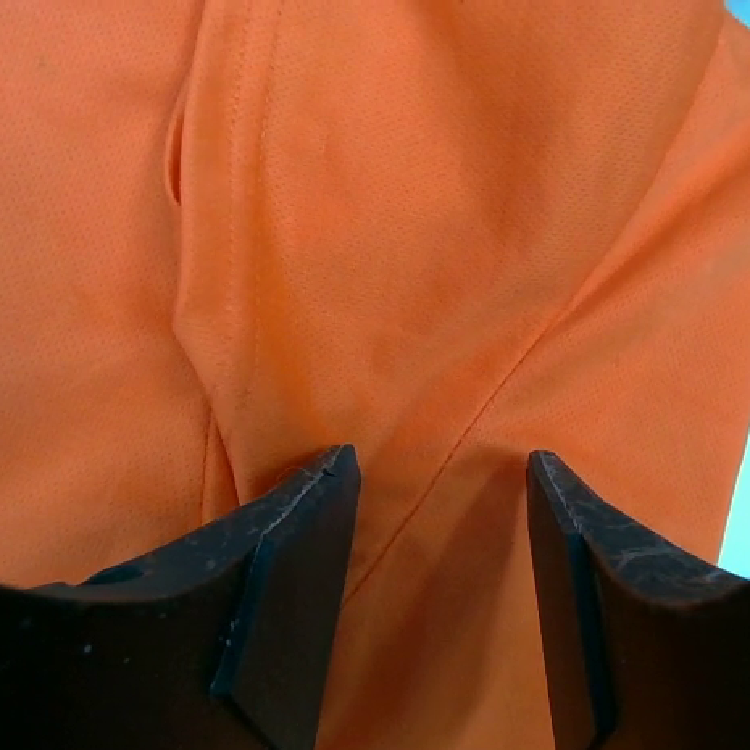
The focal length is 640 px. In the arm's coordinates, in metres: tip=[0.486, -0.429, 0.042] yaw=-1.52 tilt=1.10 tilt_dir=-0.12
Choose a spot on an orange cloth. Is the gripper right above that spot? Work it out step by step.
Orange cloth: pixel (450, 237)
Spot straight below the gripper: (433, 466)
Gap right in the picture ≈ 0.001 m
Gap up in the picture ≈ 0.056 m
Picture right, in the arm's axes = (cos(yaw), sin(yaw)) = (cos(-1.52), sin(-1.52)) = (0.051, -0.999)
Picture up, in the arm's axes = (-sin(yaw), cos(yaw)) = (0.999, 0.051)
Move = gap right × picture right + gap up × picture up = 0.001 × (0.051, -0.999) + 0.056 × (0.999, 0.051) = (0.056, 0.002) m
Target = tip + move = (0.486, -0.429) + (0.056, 0.002) = (0.542, -0.427) m
Length of the move = √(0.056² + 0.002²) = 0.056 m
Lined up (within 0.02 m)? 0.056 ≥ 0.02, so no
